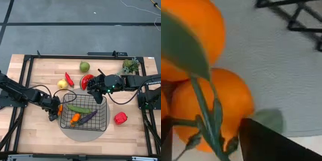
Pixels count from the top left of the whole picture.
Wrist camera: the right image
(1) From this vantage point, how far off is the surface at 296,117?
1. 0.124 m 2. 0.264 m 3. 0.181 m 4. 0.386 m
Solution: 3
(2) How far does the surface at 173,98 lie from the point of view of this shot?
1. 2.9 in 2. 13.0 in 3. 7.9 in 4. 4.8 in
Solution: 4
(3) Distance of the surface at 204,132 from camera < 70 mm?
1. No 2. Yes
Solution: 1
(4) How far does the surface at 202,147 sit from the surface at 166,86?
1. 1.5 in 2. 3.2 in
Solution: 1
